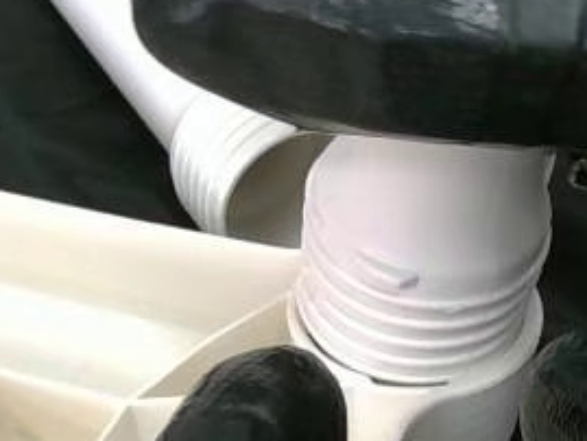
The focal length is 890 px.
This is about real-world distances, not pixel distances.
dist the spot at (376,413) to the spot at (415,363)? 1.2 cm
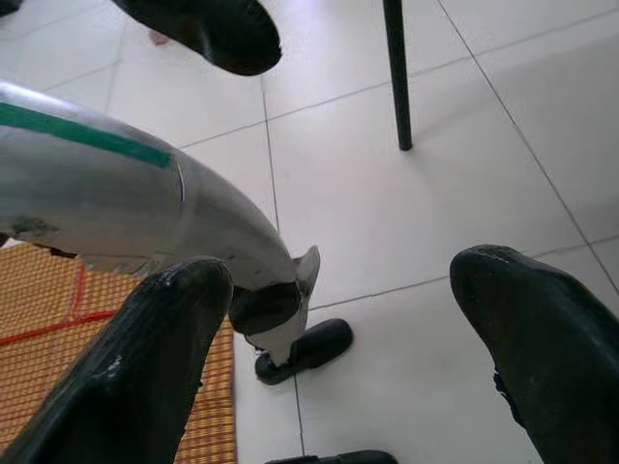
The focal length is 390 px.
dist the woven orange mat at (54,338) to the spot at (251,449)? 49.5 cm
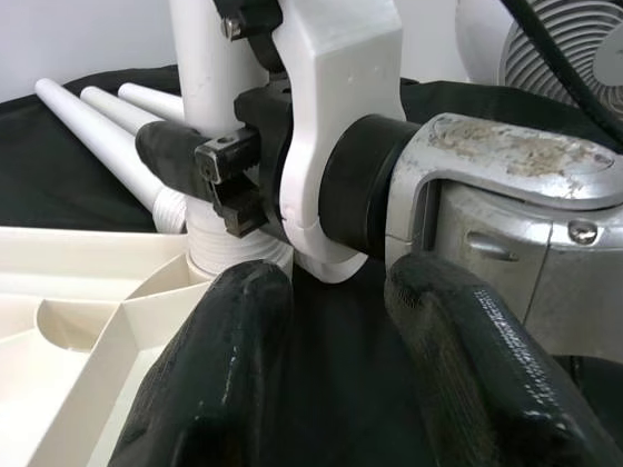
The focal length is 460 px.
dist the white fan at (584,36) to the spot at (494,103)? 10.9 cm
